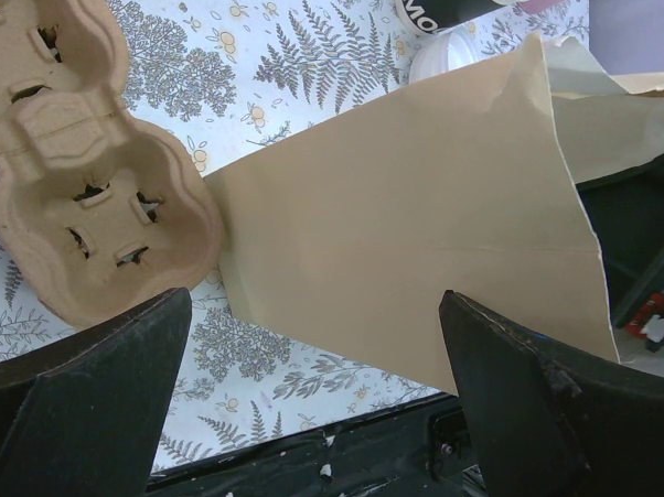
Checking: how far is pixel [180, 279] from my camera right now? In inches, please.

Relative to the camera, pixel [180, 279] sits at a depth of 9.8 in.

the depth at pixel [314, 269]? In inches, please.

The camera is separated from pixel [314, 269] by 8.4 in.

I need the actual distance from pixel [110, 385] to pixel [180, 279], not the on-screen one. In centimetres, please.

A string stretched from pixel [110, 385] to pixel [180, 279] would measure 16.3 cm.

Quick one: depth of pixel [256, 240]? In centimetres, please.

Pixel [256, 240] appears at a camera distance of 25.3 cm.

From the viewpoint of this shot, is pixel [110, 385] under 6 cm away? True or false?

False

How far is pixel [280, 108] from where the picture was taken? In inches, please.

The z-distance from the camera to pixel [280, 108] is 14.1 in.

